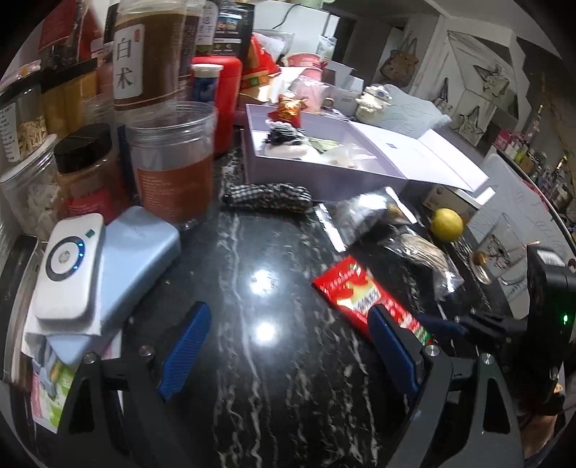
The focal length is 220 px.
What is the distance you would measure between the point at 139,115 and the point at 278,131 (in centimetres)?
20.4

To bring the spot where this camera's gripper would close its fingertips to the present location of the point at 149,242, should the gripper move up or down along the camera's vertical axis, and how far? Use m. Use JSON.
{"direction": "up", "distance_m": 0.036}

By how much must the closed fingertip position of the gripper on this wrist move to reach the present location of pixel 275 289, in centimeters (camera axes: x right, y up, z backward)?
(-1.0, -0.6, -6.1)

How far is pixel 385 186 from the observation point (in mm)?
287

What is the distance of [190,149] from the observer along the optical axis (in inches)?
5.92

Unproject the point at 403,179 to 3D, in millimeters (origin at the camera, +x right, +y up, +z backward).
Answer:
(173, 94, -285)

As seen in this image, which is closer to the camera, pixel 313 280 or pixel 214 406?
pixel 214 406

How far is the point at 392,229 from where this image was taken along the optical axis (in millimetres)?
292

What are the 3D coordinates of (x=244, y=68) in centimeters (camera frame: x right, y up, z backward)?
(-8.0, 33.2, -31.6)

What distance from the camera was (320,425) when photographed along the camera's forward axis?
0.121m

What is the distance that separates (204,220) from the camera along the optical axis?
22.0 cm

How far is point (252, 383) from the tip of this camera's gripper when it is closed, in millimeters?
70

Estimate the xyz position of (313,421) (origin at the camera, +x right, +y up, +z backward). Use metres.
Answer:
(0.019, -0.131, -0.123)

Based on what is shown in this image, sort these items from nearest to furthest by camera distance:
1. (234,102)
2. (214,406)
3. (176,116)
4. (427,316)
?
(214,406) → (176,116) → (427,316) → (234,102)

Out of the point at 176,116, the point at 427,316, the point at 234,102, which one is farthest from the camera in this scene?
the point at 234,102

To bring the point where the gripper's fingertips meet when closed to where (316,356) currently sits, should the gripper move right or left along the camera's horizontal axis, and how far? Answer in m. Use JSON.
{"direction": "right", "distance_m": 0.024}

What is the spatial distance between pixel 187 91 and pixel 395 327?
274 millimetres

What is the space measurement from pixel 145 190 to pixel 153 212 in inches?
0.94

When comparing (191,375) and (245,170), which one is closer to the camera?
(191,375)

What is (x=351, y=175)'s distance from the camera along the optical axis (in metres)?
0.261

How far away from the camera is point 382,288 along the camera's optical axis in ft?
0.661

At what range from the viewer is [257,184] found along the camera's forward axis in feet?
0.810

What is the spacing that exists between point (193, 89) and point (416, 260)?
0.324 m

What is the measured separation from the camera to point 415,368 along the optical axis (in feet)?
0.202

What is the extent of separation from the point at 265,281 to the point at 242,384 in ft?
0.301

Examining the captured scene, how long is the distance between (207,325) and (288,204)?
0.169 m

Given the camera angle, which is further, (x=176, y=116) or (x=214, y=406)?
(x=176, y=116)
